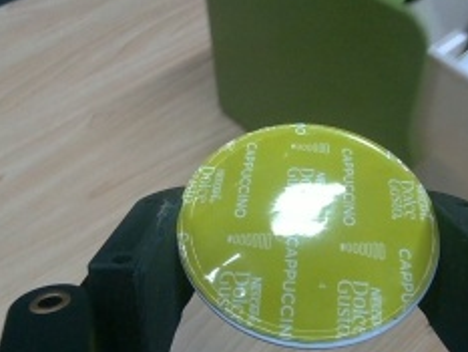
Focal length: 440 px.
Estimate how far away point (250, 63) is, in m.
0.245
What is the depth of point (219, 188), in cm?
9.8
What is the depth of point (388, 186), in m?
0.097
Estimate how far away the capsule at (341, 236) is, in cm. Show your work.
Real size ≈ 5.5 cm
Endpoints: (177, 236), (436, 236)
Apparent size = 436 − 177 = 259 px
Depth = focal length × real size / apparent size = 440 × 5.5 / 259 = 9.3 cm
